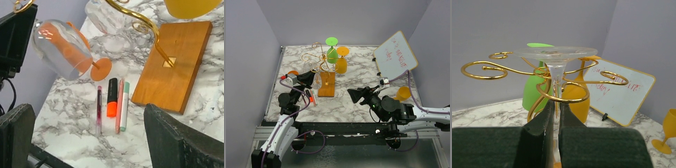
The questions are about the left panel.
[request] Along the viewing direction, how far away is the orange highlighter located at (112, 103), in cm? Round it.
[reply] I'd estimate 58cm.
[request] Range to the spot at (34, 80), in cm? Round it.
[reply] I'd say 79cm.
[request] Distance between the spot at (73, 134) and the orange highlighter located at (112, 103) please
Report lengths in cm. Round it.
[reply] Roughly 14cm.
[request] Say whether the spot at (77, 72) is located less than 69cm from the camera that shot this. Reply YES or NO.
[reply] YES
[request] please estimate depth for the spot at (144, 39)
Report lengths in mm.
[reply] It's about 639mm away.
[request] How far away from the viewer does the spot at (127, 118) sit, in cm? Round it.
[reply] It's 55cm away.
